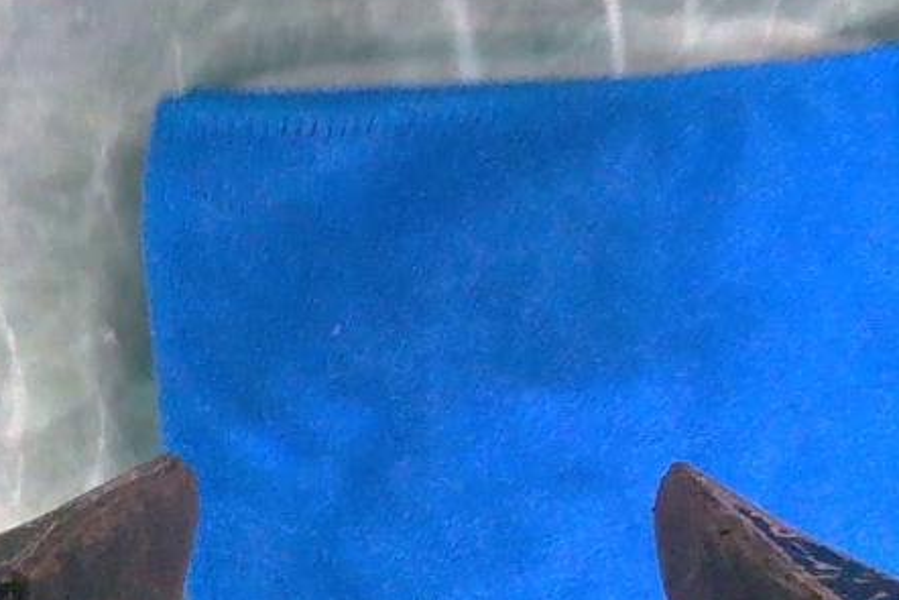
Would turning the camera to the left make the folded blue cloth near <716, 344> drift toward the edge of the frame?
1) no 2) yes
2

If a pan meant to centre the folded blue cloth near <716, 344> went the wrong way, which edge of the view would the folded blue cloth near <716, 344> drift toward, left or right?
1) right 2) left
1

